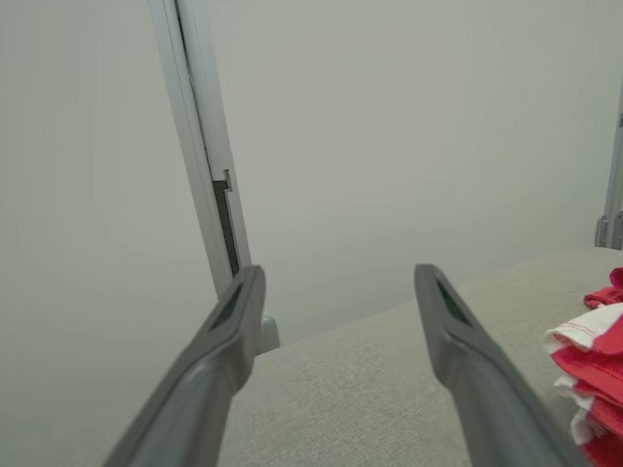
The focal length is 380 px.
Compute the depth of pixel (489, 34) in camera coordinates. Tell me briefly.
Its depth is about 72.4 centimetres.
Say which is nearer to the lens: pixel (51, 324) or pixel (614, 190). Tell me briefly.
Going with pixel (51, 324).
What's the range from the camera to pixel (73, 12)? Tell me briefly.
The depth is 49.7 centimetres.
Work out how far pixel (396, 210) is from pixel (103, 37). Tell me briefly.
It's about 53.7 centimetres.
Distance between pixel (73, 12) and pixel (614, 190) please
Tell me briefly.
125.3 centimetres or so.
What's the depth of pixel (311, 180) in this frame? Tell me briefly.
Approximately 66.7 centimetres.
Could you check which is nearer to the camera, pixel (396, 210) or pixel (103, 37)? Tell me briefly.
pixel (103, 37)
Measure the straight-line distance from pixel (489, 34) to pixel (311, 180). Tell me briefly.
46.7 centimetres
